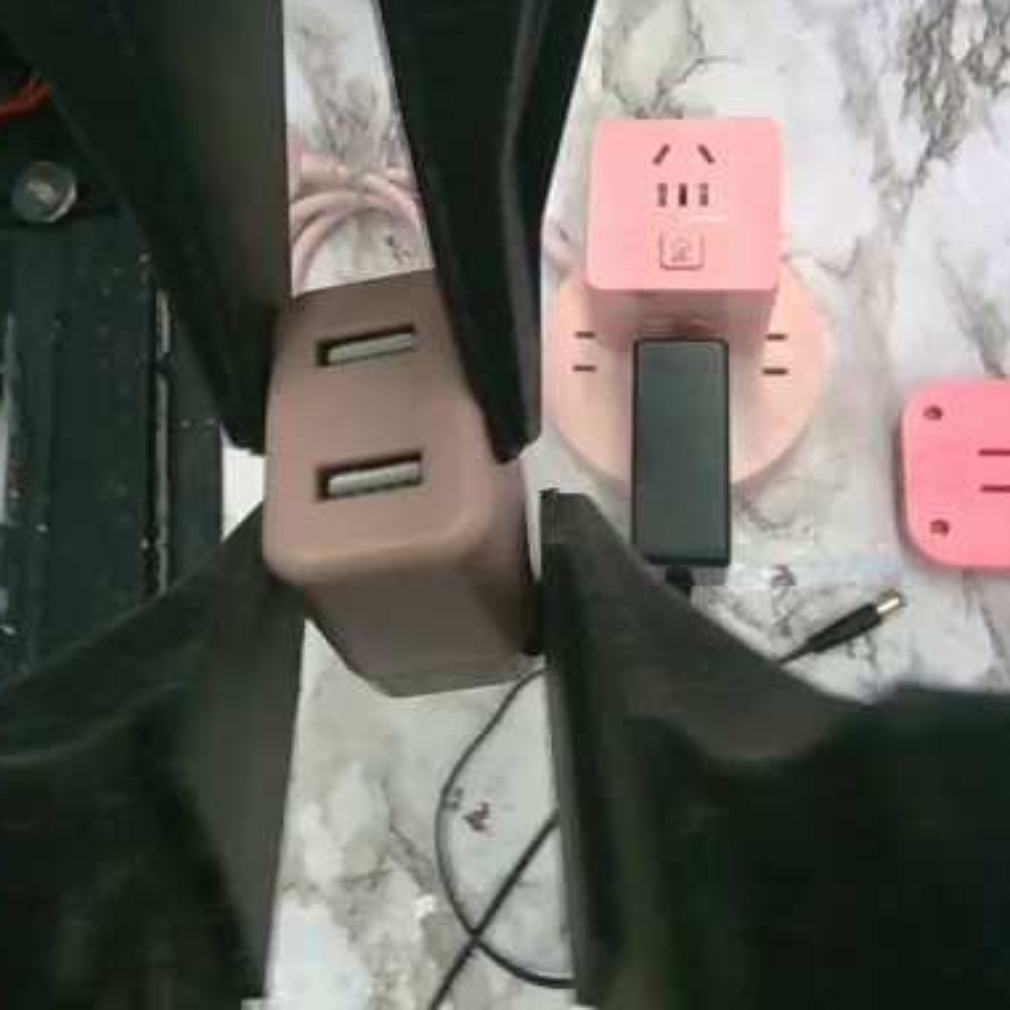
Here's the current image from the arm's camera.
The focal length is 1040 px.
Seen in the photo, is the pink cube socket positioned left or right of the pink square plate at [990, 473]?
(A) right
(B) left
(B) left
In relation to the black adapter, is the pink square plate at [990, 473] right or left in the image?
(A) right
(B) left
(A) right
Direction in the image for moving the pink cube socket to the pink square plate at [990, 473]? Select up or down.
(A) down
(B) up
(A) down
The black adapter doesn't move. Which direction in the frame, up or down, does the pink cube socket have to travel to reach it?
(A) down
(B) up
(A) down
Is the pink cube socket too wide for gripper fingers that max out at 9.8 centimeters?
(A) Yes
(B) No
(B) No
